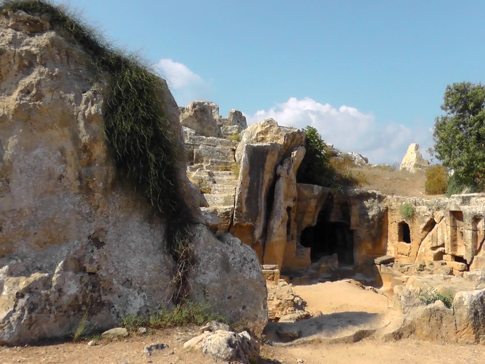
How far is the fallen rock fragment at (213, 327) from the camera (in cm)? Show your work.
Opposite edges: (199, 330), (231, 329)
Real size: about 32.9 cm
Size in the image = sqrt((231 - 199)^2 + (330 - 329)^2) = 32 px
Focal length: about 370 px
Depth = focal length * real size / size in the image = 370 * 32.9 / 32 = 380.4 cm
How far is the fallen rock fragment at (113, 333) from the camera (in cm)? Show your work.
Opposite edges: (101, 334), (128, 332)
Real size: about 26.2 cm
Size in the image = sqrt((128 - 101)^2 + (334 - 332)^2) = 27 px
Depth = focal length * real size / size in the image = 370 * 26.2 / 27 = 359.0 cm
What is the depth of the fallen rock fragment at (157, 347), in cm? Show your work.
Opposite edges: (144, 353), (166, 343)
Real size: about 20.6 cm
Size in the image = sqrt((166 - 144)^2 + (353 - 343)^2) = 24 px
Depth = focal length * real size / size in the image = 370 * 20.6 / 24 = 317.6 cm
